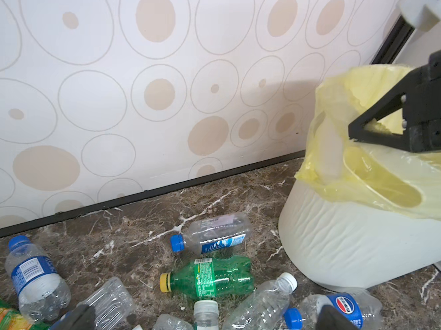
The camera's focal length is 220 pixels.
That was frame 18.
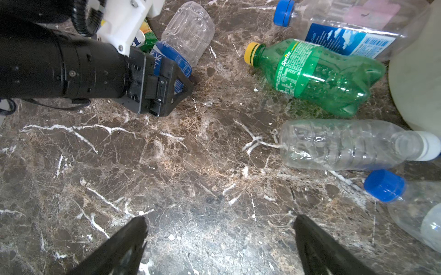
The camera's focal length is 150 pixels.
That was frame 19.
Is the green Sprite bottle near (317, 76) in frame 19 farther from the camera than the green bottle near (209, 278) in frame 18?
no
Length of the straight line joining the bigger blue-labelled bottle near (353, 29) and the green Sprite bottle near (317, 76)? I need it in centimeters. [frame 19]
7.7 cm
